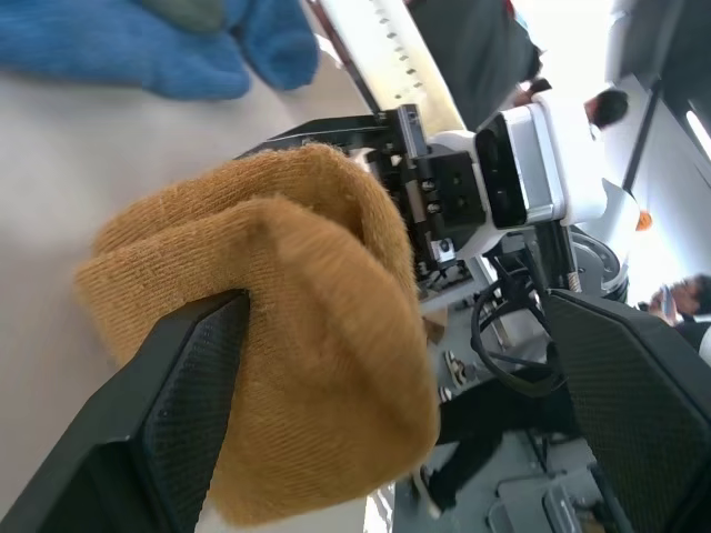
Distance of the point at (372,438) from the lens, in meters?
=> 0.098 m.
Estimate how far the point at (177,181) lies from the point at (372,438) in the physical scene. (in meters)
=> 0.125 m.
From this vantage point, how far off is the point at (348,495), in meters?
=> 0.102 m.
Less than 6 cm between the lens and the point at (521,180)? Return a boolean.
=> False
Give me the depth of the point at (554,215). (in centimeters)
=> 13.9 cm.
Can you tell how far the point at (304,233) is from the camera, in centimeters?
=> 9.0 cm.
